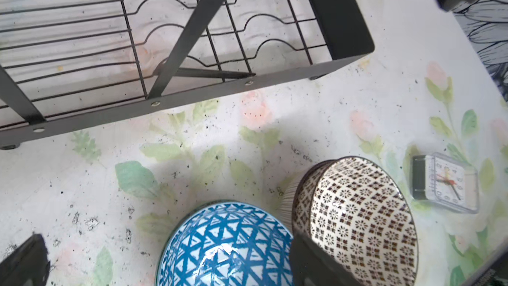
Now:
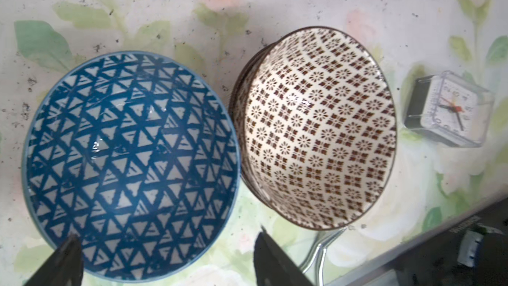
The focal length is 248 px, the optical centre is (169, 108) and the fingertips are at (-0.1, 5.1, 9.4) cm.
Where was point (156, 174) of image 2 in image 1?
[236, 284]
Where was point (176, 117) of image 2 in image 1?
[245, 235]
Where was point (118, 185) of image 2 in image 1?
out of view
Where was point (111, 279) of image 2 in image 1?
out of view
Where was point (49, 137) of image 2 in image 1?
[167, 272]
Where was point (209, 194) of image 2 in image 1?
out of view
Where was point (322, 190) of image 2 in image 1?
[369, 277]
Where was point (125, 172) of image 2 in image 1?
out of view
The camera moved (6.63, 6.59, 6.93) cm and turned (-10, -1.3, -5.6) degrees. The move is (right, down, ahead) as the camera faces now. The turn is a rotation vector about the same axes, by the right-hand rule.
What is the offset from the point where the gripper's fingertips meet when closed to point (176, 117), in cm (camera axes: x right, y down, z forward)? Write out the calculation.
In image 1: (245, 235)
Lens distortion: small, but non-square pixels can throw off triangulation
Depth by eye ≈ 17.3 cm
Right of the camera = (x - centre x) * depth / focal length = (176 - 169) * 17.3 / 248 = 0.5 cm
Down from the camera = (y - centre y) * depth / focal length = (117 - 108) * 17.3 / 248 = 0.6 cm
Offset = (right, down, depth) - fingertips = (0.5, 0.6, 17.3) - (-0.1, 5.1, 9.4) = (0.6, -4.5, 7.9) cm
If I closed now, would that point be between the fingertips? no
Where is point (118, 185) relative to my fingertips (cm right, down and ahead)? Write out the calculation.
In image 1: out of view, so can't triangulate
Depth by eye ≈ 17.5 cm
Right of the camera ≈ -3.6 cm
Down from the camera ≈ 5.1 cm
Offset = (right, down, depth) - fingertips = (-3.6, 5.1, 17.5) - (-0.1, 5.1, 9.4) = (-3.5, 0.0, 8.1) cm
If I closed now, would that point be between the fingertips? no
